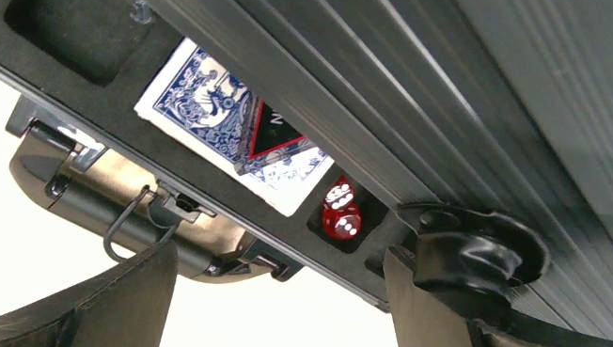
how much further is the point at column 189, row 303 than the point at column 45, row 312 from the cam
Report lengths in centimeters.

18.9 centimetres, approximately.

Work out how far the point at column 146, row 173 is from the point at column 189, row 303. Report lengths in centimeters.

Best guess: 9.9 centimetres.

Estimate the true distance between the point at column 146, row 10 and the point at column 311, row 197. Report lengths in centimeters.

Straight line: 11.5 centimetres.

Tell me the distance between the camera and the point at column 18, row 140. Report lengths in centimeters.

About 20.0 centimetres.

I want to know how far the point at column 259, row 270 is from the camera. Report lengths in centimeters.

It's about 23.4 centimetres away.

